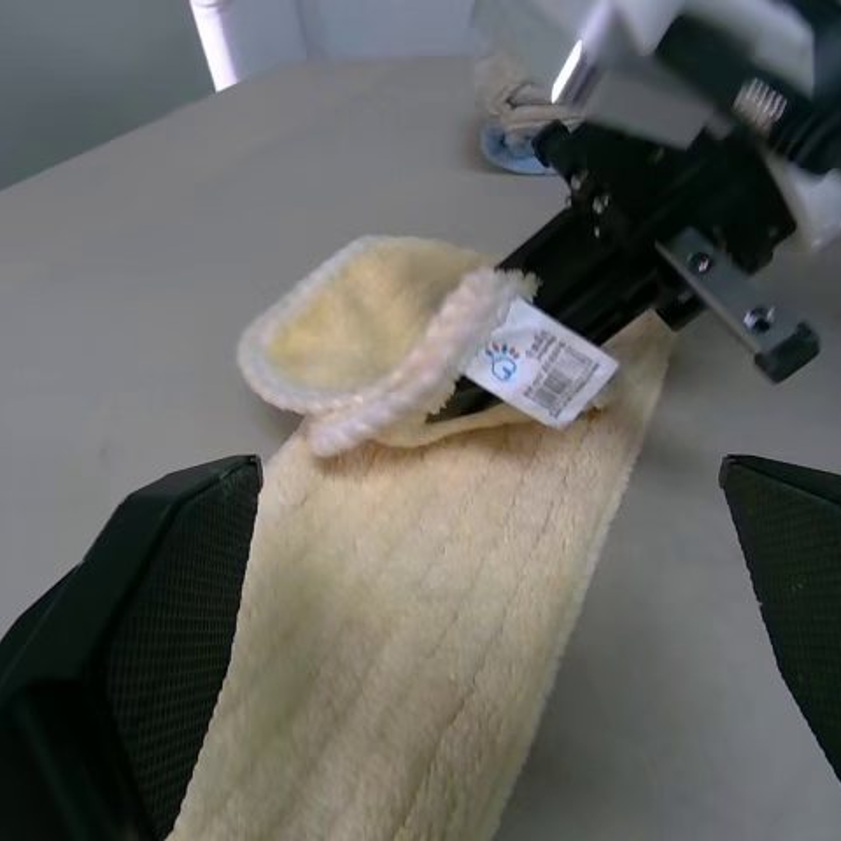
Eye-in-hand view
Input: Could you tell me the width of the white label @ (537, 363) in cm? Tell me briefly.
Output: 3.3 centimeters
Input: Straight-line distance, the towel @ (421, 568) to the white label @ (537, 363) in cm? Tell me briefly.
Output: Straight line: 6.6 centimeters.
